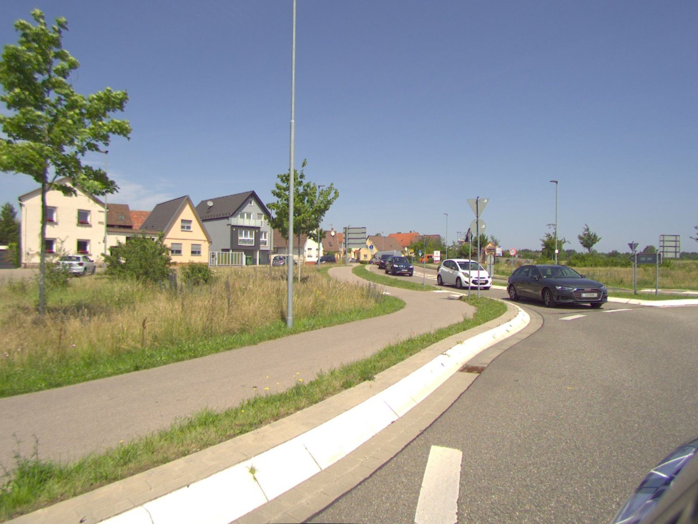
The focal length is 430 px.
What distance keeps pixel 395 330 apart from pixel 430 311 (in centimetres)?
417

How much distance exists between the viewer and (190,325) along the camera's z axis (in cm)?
807

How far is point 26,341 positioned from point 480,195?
49.6 feet

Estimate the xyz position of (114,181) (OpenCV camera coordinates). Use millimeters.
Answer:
(-4969, -1636, 8817)

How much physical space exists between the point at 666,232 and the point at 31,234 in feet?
251

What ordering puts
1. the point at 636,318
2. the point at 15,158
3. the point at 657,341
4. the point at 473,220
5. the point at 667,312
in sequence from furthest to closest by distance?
the point at 473,220 > the point at 667,312 > the point at 636,318 > the point at 657,341 > the point at 15,158

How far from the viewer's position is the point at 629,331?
9590 millimetres

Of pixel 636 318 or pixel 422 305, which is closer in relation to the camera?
pixel 636 318

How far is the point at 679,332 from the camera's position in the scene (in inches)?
380

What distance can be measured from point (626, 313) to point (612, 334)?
15.3ft

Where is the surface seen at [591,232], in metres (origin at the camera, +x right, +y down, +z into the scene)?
(38.15, -4.44, 71.62)

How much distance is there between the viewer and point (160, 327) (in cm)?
763

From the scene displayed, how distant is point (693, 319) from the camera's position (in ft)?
38.6

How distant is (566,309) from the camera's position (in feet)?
46.1

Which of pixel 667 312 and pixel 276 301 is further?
pixel 667 312

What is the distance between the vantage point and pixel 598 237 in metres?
70.6

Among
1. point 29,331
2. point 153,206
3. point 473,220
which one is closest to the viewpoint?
point 29,331

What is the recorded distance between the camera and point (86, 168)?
8237 millimetres

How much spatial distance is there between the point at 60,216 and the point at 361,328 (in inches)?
1499

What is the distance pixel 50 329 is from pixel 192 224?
150 ft

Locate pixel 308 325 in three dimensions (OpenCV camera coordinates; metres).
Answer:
(-0.95, 1.41, 9.94)

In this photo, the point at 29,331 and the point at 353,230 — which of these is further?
the point at 353,230

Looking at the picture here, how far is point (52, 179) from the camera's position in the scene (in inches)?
305
